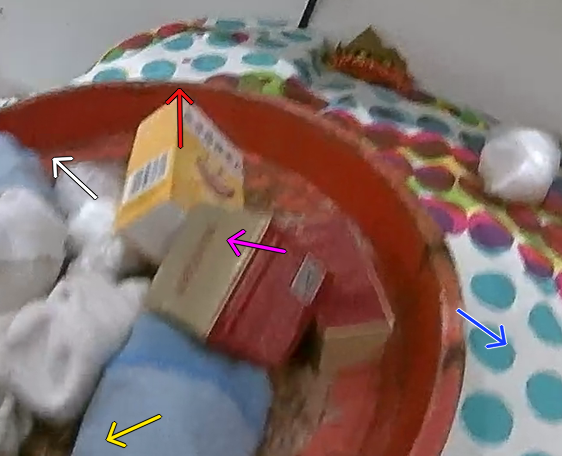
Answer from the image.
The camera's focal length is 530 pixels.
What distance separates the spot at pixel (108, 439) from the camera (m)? Around 0.149 m.
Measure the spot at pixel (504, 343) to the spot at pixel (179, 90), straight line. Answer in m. Looks like 0.231 m.
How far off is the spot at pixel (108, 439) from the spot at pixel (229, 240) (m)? That's roughly 0.076 m.
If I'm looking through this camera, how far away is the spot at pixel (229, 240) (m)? Roughly 0.177 m.
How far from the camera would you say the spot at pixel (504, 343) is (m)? Depth: 0.227 m.
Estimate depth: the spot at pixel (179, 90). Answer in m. Roughly 0.319 m.
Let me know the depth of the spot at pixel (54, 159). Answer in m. Its depth is about 0.317 m.
